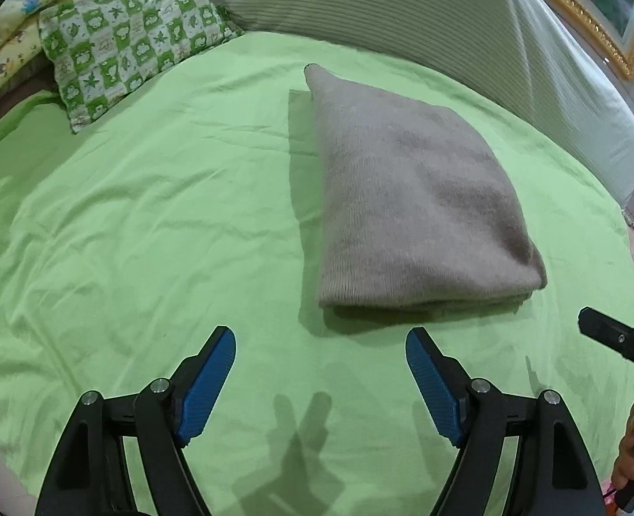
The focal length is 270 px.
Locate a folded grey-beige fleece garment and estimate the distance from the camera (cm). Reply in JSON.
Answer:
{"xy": [414, 209], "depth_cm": 19.7}

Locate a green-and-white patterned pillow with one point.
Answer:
(128, 45)

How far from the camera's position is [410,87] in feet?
1.40

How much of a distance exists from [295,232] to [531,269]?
24.6 centimetres

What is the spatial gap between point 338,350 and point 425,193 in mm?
149

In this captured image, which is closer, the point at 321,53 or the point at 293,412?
the point at 293,412

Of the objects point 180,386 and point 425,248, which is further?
point 425,248

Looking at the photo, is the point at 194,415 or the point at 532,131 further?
the point at 532,131

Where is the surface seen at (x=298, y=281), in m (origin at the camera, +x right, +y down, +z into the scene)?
(-0.015, 0.019, 0.222)

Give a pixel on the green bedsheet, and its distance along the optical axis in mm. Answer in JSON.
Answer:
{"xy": [150, 235], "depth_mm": 213}

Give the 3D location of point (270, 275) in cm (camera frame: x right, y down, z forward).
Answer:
(-3.8, 1.4, 22.0)

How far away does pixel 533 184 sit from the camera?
0.33 meters

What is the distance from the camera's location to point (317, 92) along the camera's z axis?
0.27 metres

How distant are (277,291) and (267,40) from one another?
19.37 inches

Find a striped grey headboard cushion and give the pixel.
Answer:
[414,14]

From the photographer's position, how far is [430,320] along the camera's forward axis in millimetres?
216

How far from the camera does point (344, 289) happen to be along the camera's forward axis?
17.9 cm

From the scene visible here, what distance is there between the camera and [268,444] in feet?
0.51

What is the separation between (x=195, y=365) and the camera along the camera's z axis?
82 mm

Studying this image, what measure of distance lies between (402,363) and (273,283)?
0.402 ft

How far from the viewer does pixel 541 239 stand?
0.940ft
